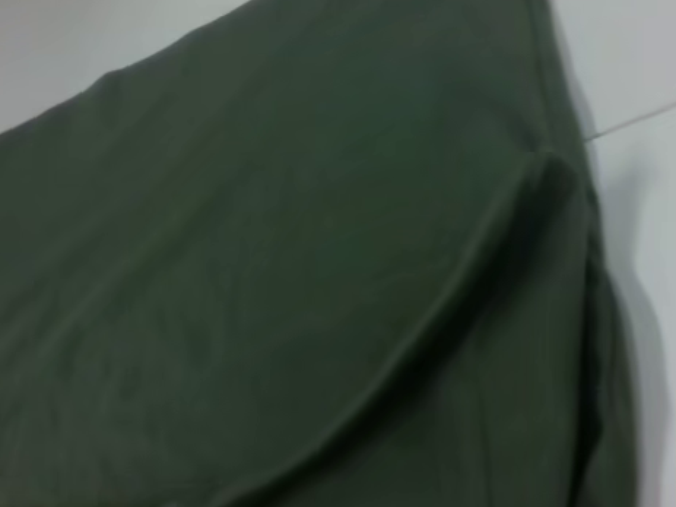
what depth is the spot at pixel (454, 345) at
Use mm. approximately 304 millimeters
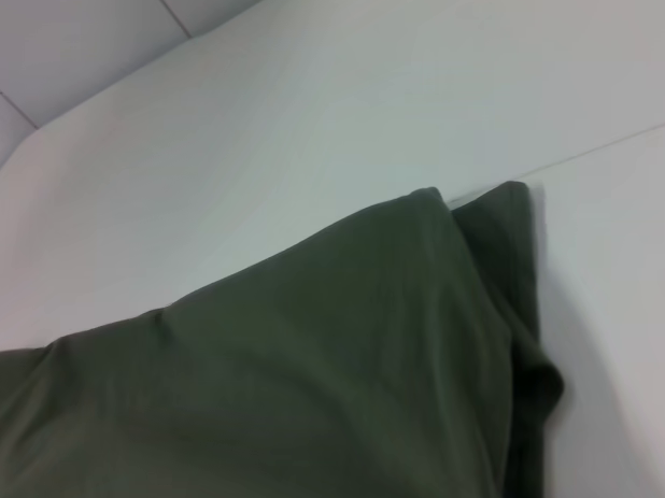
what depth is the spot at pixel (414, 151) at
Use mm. approximately 439 millimeters
